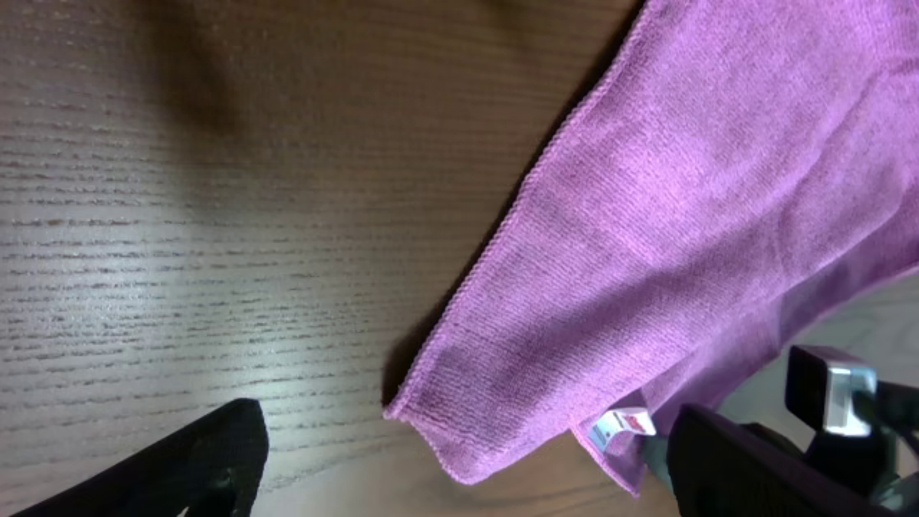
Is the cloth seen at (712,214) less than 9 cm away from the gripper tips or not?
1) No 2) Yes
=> 1) No
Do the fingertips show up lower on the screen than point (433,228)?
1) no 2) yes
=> 2) yes
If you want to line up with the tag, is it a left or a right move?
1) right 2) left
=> 1) right
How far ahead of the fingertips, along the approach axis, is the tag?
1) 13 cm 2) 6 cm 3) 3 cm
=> 1) 13 cm
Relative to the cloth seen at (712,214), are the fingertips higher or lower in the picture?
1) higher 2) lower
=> 2) lower
